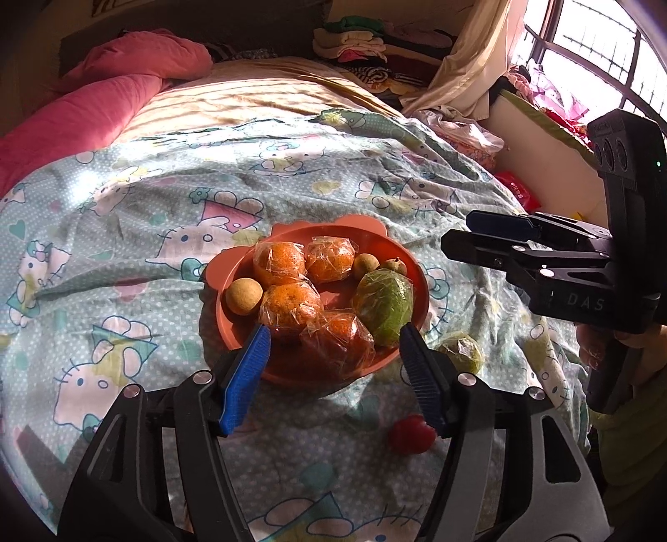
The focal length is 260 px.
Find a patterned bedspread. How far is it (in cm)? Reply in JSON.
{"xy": [124, 217], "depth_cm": 20.0}
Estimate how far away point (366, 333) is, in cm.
14.5
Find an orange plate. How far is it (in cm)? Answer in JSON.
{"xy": [237, 329], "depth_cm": 16.3}
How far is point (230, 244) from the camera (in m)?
0.21
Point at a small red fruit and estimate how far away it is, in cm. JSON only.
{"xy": [411, 434], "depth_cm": 13.1}
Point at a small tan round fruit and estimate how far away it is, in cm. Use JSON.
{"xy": [244, 296], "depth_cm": 16.4}
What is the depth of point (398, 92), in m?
1.25
